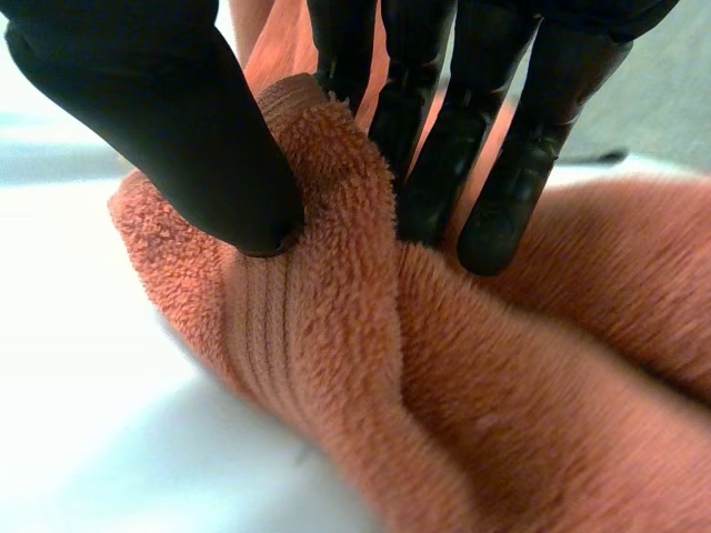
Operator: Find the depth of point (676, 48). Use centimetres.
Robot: The depth is 56.5 centimetres.
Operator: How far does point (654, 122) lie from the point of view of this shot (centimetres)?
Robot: Depth: 59.7 centimetres.
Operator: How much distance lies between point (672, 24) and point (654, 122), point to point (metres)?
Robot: Just about 0.120 metres.
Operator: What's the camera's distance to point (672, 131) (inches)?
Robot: The depth is 23.0 inches.
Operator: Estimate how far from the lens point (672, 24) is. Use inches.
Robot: Somewhere near 22.1 inches.
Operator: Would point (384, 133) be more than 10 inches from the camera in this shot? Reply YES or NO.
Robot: NO
